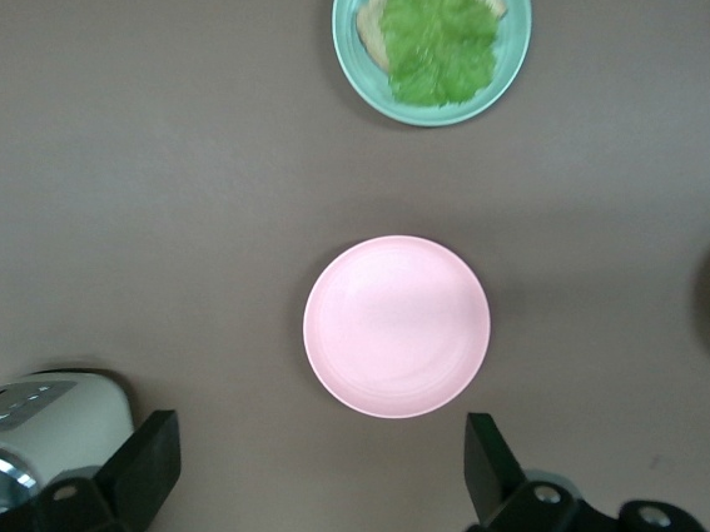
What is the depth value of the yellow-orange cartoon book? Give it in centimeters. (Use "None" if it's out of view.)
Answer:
None
